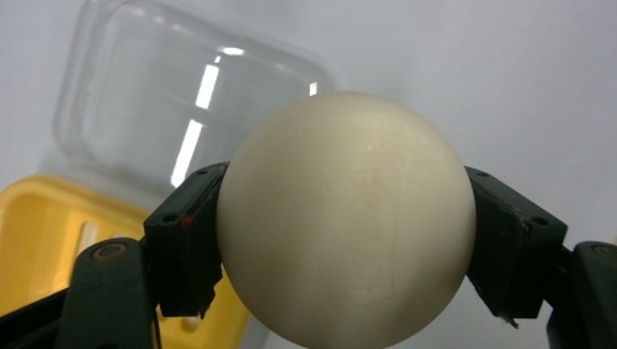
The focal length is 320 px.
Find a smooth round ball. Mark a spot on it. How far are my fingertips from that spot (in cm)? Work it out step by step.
Where the fingertips would meet: pixel (337, 192), depth ~ 11.2 cm
Smooth round ball: pixel (345, 214), depth ~ 6.1 cm
Ahead = object depth - fingertip depth = 6.1 - 11.2 = -5.1 cm
Right of the fingertips ~ -0.3 cm
Down from the fingertips ~ 0.1 cm
Total distance = sqrt(ahead**2 + right**2 + down**2) = sqrt((-5.1)**2 + (-0.3)**2 + 0.1**2) = 5.1 cm
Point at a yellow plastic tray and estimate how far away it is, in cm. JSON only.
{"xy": [58, 217], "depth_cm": 16.7}
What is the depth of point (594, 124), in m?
0.159
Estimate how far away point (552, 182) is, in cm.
16.5
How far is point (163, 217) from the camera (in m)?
0.066
